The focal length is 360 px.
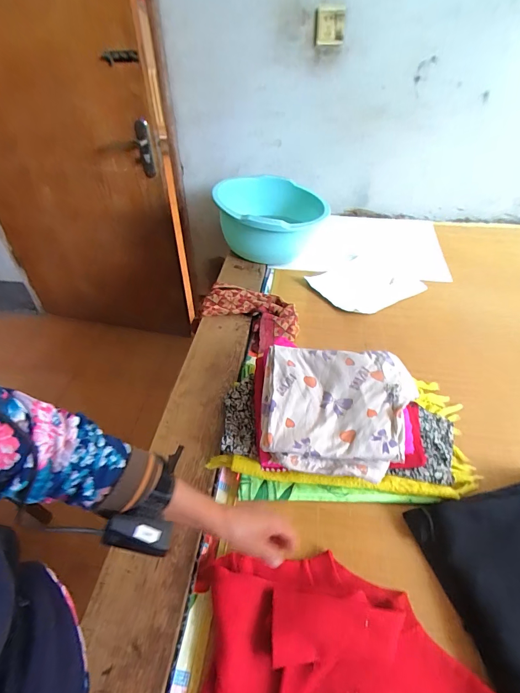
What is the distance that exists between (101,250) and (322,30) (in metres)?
1.185

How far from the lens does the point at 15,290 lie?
1902 mm

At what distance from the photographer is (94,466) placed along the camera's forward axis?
366 millimetres

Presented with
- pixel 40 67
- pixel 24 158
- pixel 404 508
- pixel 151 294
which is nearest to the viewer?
pixel 404 508

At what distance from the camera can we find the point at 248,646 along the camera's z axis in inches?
17.82

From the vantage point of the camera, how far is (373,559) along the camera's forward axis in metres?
0.552

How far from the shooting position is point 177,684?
0.441 metres

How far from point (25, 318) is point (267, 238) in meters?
1.617

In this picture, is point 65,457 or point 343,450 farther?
point 343,450

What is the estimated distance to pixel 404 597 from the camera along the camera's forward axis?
0.507 m

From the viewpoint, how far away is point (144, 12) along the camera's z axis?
110.7 centimetres

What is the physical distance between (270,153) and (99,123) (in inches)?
24.00

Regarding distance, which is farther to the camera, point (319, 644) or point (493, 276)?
point (493, 276)

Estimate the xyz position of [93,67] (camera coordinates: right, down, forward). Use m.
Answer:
(-0.548, -0.919, 1.176)

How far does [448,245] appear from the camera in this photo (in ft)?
3.987

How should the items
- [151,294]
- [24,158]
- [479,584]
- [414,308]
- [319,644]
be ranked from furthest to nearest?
[151,294] > [24,158] > [414,308] > [479,584] > [319,644]

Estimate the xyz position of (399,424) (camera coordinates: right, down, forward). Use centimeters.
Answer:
(22.9, 12.8, 58.3)

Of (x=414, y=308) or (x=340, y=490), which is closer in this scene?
(x=340, y=490)

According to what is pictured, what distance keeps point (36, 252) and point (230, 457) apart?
163.7cm

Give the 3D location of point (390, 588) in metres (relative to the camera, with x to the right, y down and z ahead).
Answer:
(0.192, 0.358, 0.527)

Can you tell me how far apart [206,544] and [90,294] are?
1.611 m

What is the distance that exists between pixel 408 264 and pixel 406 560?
0.867 meters

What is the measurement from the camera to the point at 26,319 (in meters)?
1.964
